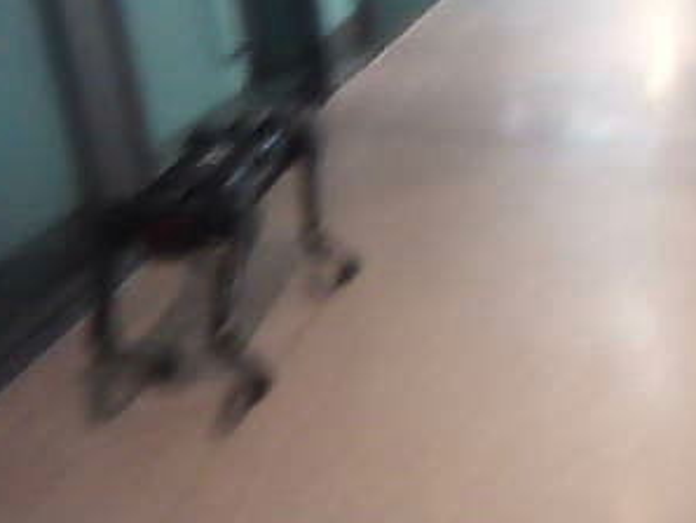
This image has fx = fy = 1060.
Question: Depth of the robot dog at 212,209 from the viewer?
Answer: Looks like 235.5 centimeters.

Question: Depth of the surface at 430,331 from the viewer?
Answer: Looks like 252.8 centimeters.

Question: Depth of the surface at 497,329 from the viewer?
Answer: Looks like 248.5 centimeters.

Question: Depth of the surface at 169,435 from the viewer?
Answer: Looks like 232.1 centimeters.

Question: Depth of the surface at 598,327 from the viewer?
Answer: Looks like 241.7 centimeters.

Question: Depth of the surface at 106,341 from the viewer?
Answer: Looks like 256.3 centimeters.

